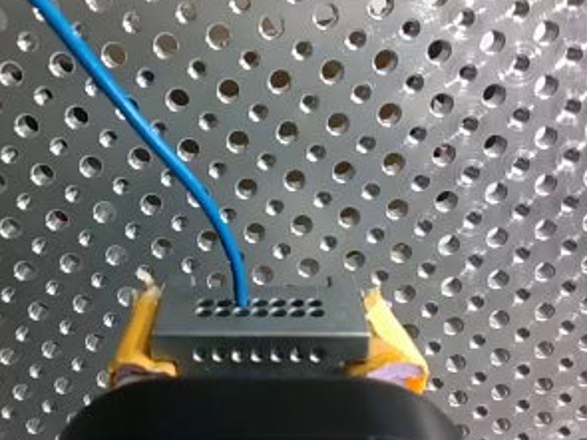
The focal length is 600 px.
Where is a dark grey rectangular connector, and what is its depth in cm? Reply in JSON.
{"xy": [299, 335], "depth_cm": 11.2}
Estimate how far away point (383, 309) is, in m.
0.125
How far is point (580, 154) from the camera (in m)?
0.242
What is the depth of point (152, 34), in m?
0.223
